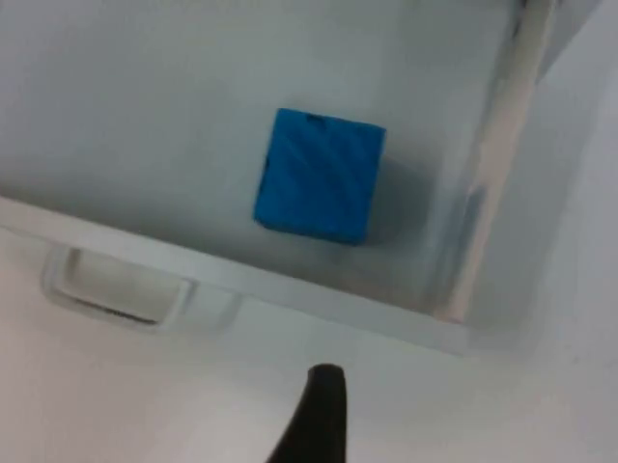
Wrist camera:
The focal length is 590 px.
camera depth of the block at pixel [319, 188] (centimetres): 26
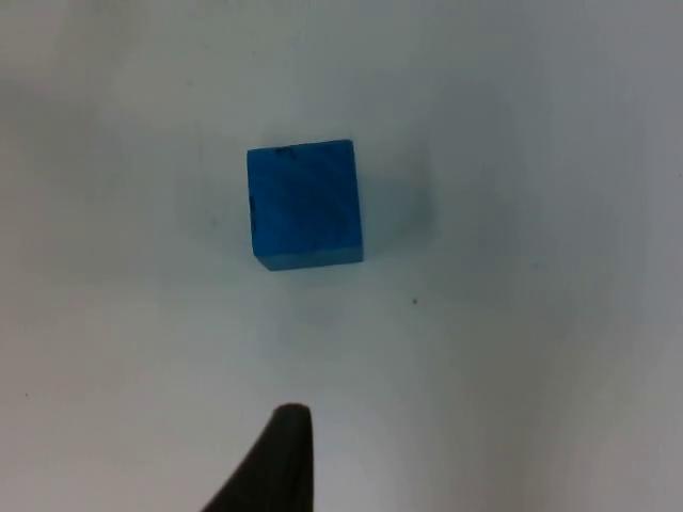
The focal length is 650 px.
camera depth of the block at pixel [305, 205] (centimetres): 30
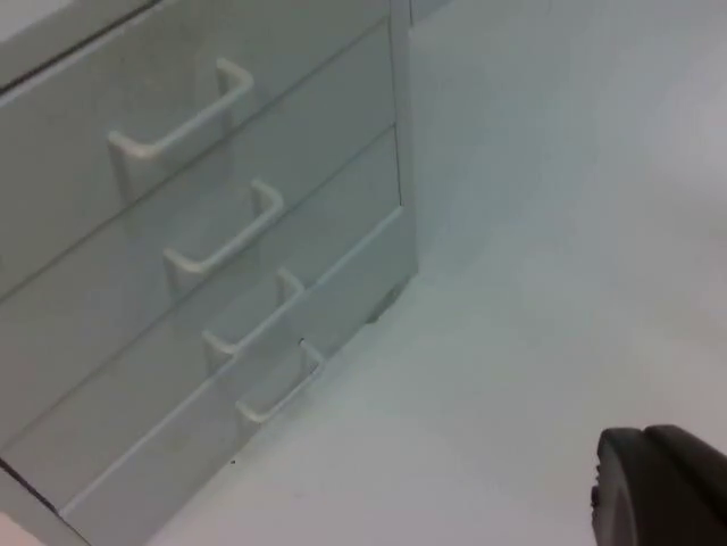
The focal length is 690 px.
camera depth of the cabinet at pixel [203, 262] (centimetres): 36
